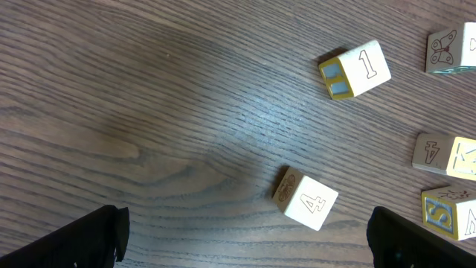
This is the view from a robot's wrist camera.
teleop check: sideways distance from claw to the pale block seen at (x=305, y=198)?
Right by 45 millimeters

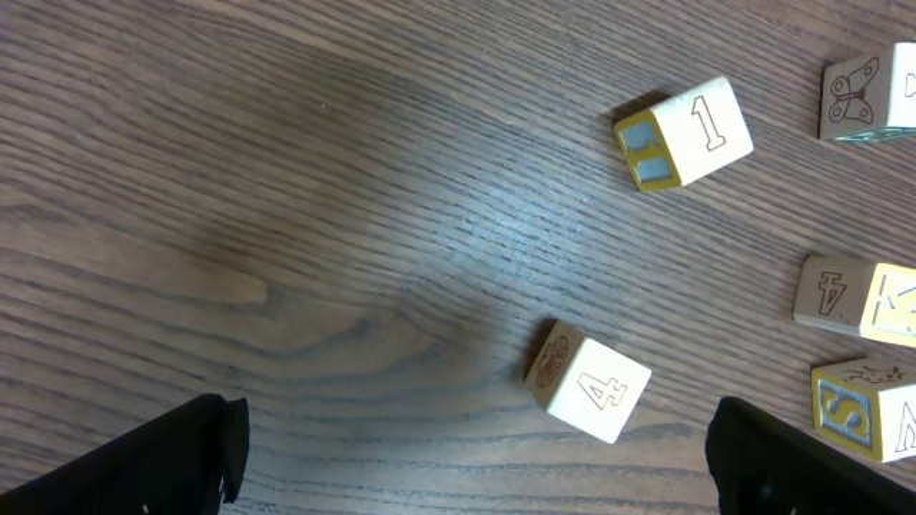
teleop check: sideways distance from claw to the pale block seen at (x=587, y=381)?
Right by 45 millimeters

